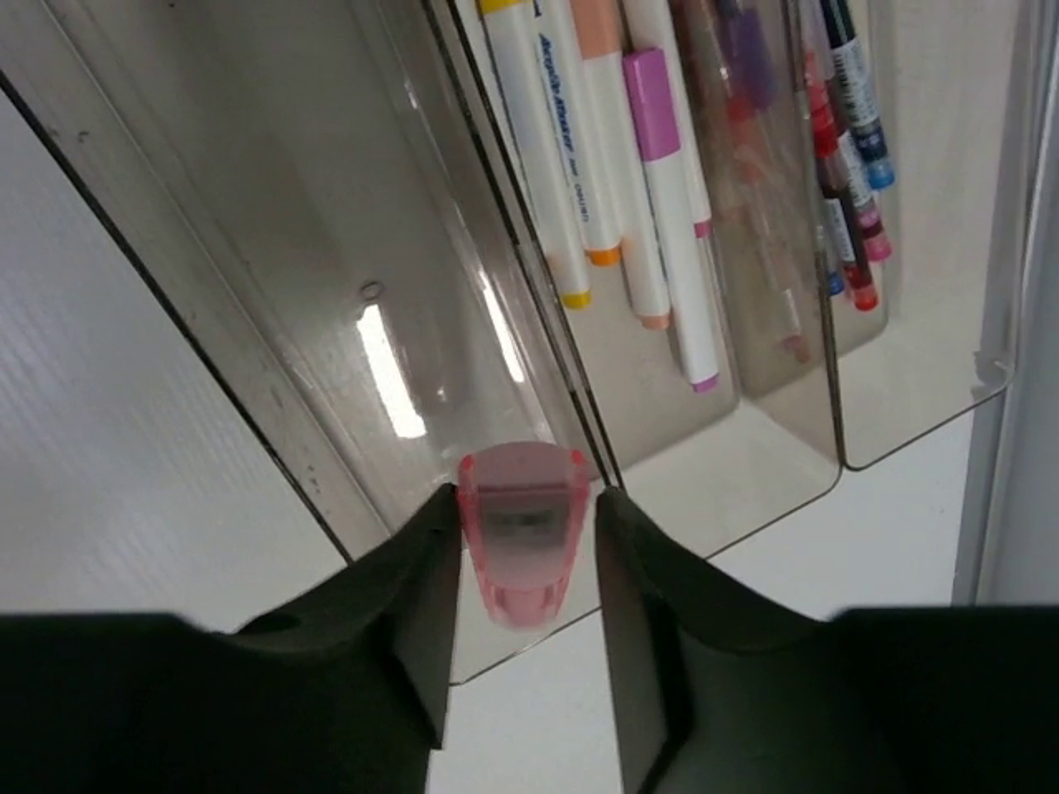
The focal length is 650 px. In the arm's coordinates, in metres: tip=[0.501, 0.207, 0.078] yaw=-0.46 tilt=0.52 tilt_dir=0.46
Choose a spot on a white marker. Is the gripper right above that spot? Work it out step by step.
White marker: pixel (646, 66)
Going straight down, the gripper lands at: (529, 499)
Error right in the picture ≈ 0.062 m
Error up in the picture ≈ 0.091 m
Picture right, in the arm's axes = (cos(yaw), sin(yaw)) = (cos(-0.46), sin(-0.46)) = (0.896, -0.444)
Picture up, in the arm's axes = (-sin(yaw), cos(yaw)) = (0.444, 0.896)
Move = error right × picture right + error up × picture up = 0.062 × (0.896, -0.444) + 0.091 × (0.444, 0.896) = (0.096, 0.054) m
New position = tip + move = (0.501, 0.207) + (0.096, 0.054) = (0.597, 0.261) m
Length of the move = √(0.096² + 0.054²) = 0.110 m
Lined up (within 0.02 m)? 0.110 ≥ 0.02, so no
